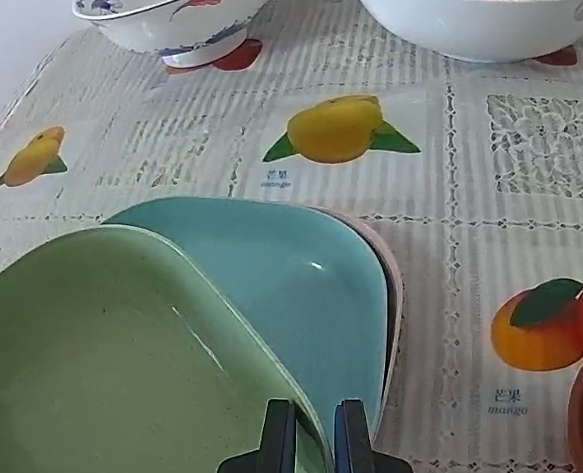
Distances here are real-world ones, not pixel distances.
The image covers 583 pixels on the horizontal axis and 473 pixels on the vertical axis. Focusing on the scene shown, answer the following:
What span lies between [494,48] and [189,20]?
204 millimetres

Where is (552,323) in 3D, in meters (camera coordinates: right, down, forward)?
(0.114, 0.036, 0.199)

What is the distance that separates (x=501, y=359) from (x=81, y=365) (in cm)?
16.4

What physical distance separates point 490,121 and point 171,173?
0.196m

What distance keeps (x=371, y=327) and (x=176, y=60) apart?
0.296 m

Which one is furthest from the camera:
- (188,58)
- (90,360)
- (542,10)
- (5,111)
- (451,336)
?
(5,111)

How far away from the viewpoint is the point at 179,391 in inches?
5.78

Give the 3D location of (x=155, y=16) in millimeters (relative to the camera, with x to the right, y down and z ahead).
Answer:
(-93, -152, 316)

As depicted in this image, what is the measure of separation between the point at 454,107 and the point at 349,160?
0.072m

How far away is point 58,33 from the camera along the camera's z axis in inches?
20.97

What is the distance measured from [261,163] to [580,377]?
206mm

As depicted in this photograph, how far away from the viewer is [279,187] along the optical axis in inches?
11.16

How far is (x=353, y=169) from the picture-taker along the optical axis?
280 millimetres

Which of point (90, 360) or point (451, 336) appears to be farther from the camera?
point (451, 336)

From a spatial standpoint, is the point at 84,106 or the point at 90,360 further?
the point at 84,106

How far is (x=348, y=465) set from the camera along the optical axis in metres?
0.088

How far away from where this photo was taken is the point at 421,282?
0.226m

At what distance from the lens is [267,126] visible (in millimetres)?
312

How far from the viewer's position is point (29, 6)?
19.94 inches

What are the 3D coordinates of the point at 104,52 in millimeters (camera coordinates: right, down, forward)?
(-186, -186, 460)

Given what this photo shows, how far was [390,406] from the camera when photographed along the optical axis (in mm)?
194

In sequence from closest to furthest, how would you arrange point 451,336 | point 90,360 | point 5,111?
point 90,360, point 451,336, point 5,111

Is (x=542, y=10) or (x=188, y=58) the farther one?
(x=188, y=58)
